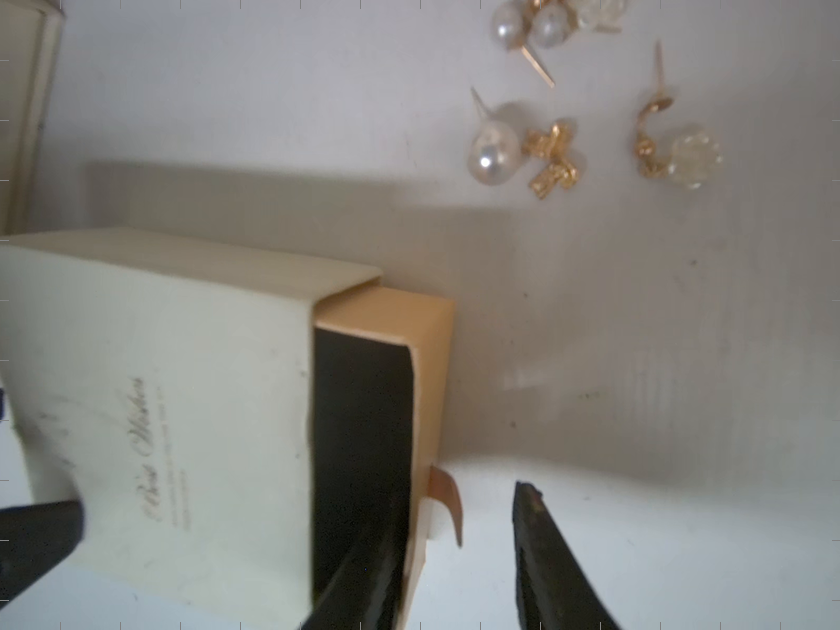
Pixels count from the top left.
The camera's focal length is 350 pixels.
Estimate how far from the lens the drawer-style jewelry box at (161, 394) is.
3.5 in

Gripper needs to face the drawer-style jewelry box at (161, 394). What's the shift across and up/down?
Left by 2.8 in, up by 1.2 in

